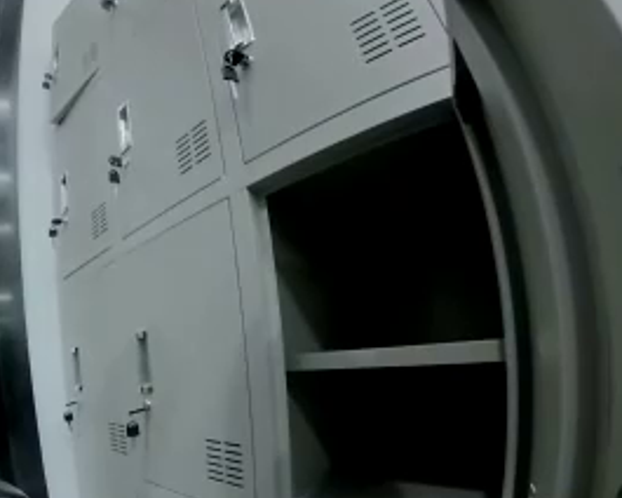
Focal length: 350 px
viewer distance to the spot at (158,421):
50 cm
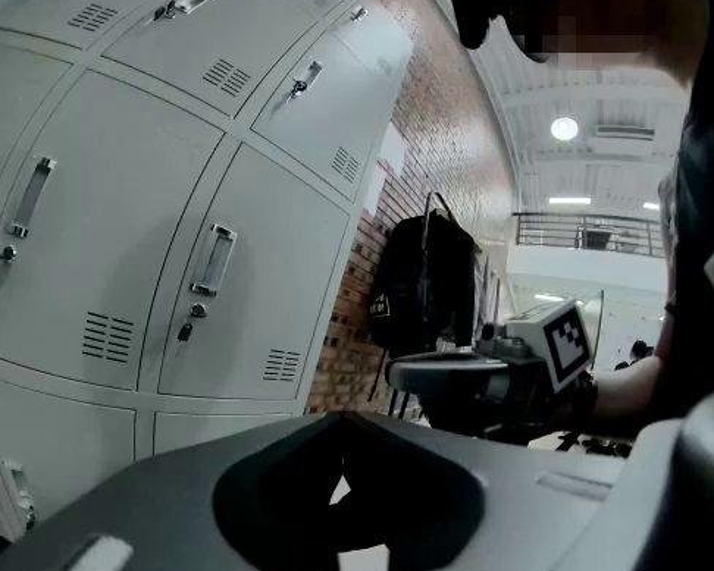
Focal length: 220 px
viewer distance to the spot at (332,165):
46 cm
